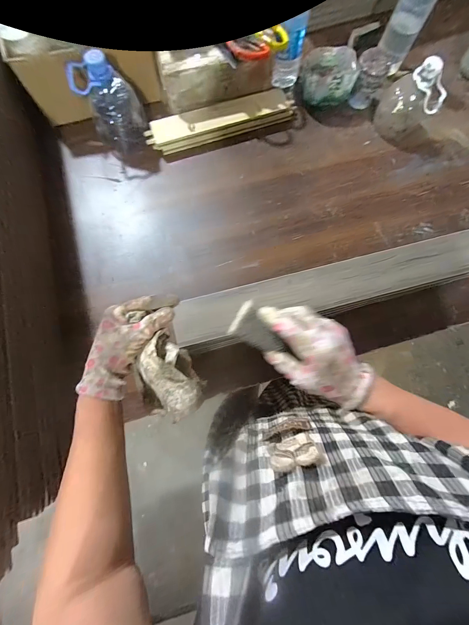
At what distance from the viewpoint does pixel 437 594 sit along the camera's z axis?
0.474ft

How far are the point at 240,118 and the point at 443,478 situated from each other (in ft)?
2.08

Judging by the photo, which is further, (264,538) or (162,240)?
(162,240)

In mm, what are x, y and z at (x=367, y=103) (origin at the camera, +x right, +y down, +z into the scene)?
(289, -455, 563)

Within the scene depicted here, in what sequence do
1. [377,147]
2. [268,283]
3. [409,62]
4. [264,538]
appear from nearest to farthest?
1. [264,538]
2. [268,283]
3. [377,147]
4. [409,62]

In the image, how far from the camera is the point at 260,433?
0.28 metres

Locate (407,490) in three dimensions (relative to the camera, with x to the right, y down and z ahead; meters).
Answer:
(0.119, 0.123, 0.179)

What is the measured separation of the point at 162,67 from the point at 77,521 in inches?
27.12

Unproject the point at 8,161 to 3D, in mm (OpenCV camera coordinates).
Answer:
(-360, -240, 413)

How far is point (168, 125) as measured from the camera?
510 mm

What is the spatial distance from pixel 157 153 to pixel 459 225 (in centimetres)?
62.8

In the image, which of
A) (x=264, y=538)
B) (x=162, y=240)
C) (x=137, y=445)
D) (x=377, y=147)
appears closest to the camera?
(x=264, y=538)

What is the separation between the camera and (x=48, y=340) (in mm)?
407

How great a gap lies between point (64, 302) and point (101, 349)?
0.791 feet

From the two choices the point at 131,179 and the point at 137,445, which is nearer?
the point at 131,179

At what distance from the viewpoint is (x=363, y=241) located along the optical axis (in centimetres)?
51.3

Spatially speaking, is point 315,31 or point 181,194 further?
point 315,31

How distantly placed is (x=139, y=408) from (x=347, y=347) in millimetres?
331

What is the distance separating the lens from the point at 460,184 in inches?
21.49

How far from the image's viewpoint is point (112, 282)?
1.556 feet

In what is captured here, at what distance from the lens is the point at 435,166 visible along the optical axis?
0.56 m

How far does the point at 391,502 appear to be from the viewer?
170mm

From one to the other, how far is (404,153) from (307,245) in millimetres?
309
